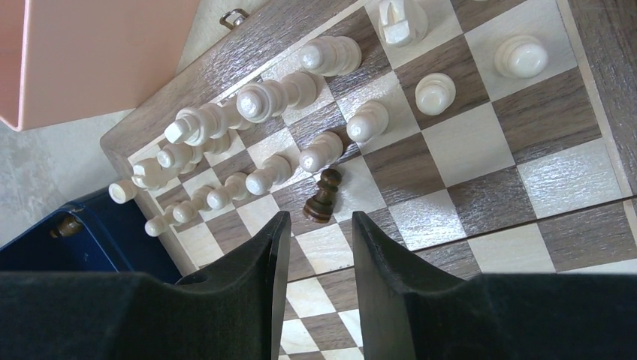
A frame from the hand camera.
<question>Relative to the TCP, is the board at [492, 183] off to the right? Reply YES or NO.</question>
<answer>YES</answer>
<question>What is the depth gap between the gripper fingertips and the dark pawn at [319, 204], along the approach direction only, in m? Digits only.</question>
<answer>0.015</answer>
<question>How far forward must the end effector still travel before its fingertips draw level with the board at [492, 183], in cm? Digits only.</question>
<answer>1.0</answer>
